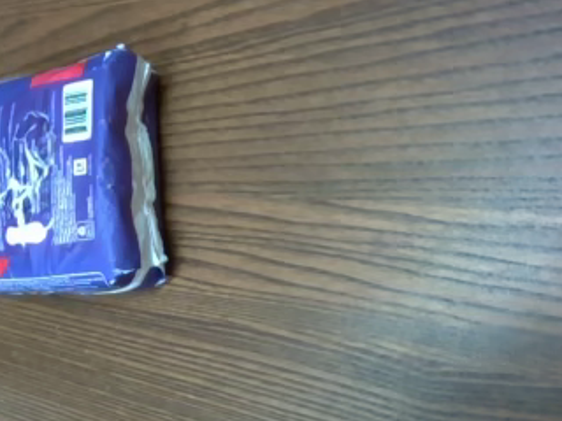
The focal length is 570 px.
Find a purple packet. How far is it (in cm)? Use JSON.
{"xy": [58, 127], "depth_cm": 30.7}
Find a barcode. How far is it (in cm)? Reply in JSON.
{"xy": [78, 90], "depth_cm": 30.4}
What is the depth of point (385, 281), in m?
0.280
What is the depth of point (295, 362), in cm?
29.9
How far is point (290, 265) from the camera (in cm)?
30.3
